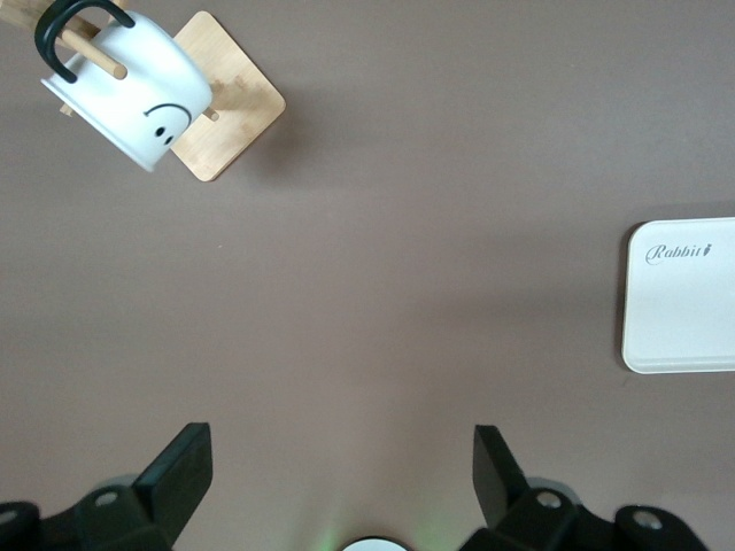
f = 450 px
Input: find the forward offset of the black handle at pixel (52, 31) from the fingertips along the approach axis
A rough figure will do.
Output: 14cm
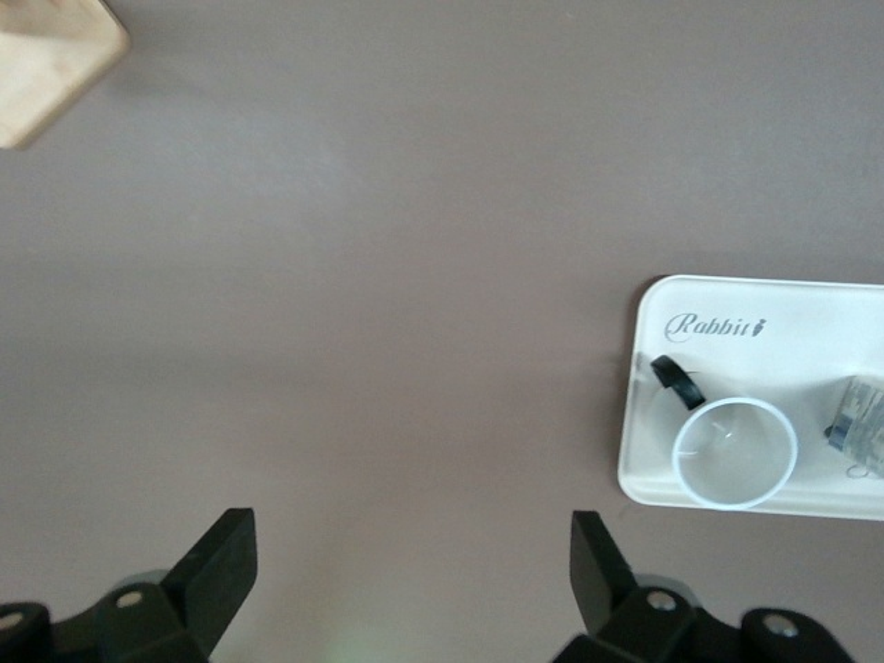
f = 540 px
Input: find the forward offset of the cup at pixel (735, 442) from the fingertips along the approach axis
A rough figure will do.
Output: 33cm
